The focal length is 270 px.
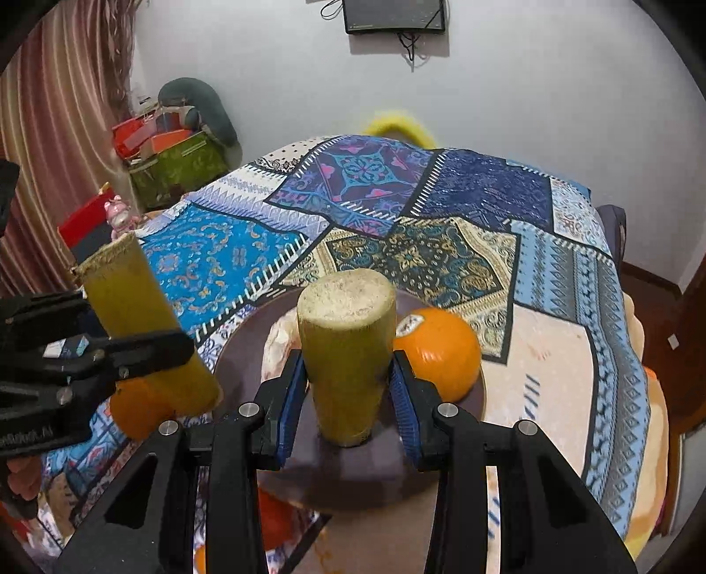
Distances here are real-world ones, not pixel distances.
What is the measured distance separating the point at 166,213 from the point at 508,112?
1.202m

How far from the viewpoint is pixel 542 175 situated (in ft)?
1.103

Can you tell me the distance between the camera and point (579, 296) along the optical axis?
0.740 feet

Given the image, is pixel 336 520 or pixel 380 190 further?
pixel 380 190

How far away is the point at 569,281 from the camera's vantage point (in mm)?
239

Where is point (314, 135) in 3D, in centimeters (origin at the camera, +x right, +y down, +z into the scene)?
(-14.9, -76.1, 116.7)

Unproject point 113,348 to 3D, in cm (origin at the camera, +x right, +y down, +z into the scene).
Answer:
(-9.3, 2.3, 7.9)

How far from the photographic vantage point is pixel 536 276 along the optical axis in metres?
0.250

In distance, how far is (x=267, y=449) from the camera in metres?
0.063

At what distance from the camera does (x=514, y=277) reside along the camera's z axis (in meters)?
0.251

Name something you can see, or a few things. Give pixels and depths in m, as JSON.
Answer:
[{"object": "red tomato", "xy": [276, 517], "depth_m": 0.104}, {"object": "peeled pale fruit segment", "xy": [278, 349], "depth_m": 0.184}, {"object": "plate", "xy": [362, 473], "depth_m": 0.135}]

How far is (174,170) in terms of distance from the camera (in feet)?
3.511

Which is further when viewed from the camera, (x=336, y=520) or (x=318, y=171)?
(x=318, y=171)

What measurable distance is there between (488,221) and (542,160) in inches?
38.81

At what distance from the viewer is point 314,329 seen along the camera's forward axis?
91 mm

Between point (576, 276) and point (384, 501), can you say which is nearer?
point (384, 501)

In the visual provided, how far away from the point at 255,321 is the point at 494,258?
249mm

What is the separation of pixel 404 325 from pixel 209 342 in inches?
6.65
